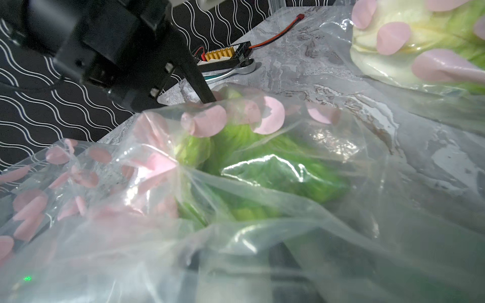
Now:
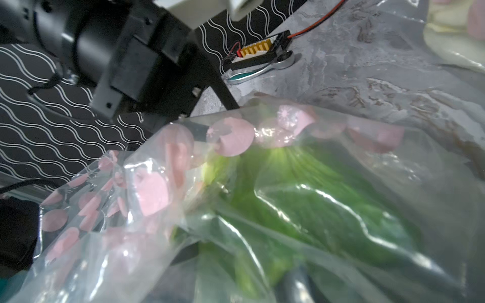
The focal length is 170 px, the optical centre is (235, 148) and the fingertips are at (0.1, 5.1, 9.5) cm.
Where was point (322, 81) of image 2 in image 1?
[279, 85]
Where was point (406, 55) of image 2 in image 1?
[339, 69]
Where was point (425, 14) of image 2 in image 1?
[350, 37]
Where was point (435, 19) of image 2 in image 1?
[357, 41]
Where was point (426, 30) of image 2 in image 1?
[352, 49]
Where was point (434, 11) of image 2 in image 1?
[356, 35]
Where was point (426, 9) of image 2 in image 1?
[351, 34]
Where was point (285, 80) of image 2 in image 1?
[248, 83]
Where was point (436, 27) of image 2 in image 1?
[358, 48]
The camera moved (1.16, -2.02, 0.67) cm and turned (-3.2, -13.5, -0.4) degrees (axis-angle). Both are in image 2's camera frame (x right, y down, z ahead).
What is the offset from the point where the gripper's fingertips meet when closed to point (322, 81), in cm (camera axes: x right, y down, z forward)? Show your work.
In image 1: (279, 85)
Lens distortion: small
Corrected for the turn = (279, 85) rotated by (3.2, 13.5, 0.4) degrees = (328, 68)
Shift in y = 68 - 81 = -13 px
Pixels from centre = 68 - 148 = -80 px
Depth = (focal length * move down - pixels from centre * move ahead) / shift = (170 * (-2.02) - (-80) * 0.67) / (-13) = (-343.4 - (-53.6)) / (-13) = -289.8 / (-13) = 22.3 cm
Right of the camera ~ 11.5 cm
Down from the camera ~ -8.2 cm
Offset = (right, down, depth) - fingertips = (11.5, -8.2, 22.3) - (0.1, 5.1, 9.5) = (11.4, -13.3, 12.8) cm
Between the fingers? no
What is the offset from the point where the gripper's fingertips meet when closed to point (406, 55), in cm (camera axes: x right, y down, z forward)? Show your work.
In image 1: (339, 69)
Lens distortion: small
Corrected for the turn = (339, 69) rotated by (3.2, 13.5, 0.4) degrees = (411, 40)
Shift in y = 40 - 55 = -15 px
Pixels from centre = 40 - 148 = -108 px
Depth = (focal length * move down - pixels from centre * move ahead) / shift = (170 * (-2.02) - (-108) * 0.67) / (-15) = (-343.4 - (-72.36)) / (-15) = -271.04 / (-15) = 18.1 cm
Right of the camera ~ 18.3 cm
Down from the camera ~ -9.3 cm
Offset = (right, down, depth) - fingertips = (18.3, -9.3, 18.1) - (0.1, 5.1, 9.5) = (18.2, -14.4, 8.6) cm
Between the fingers? no
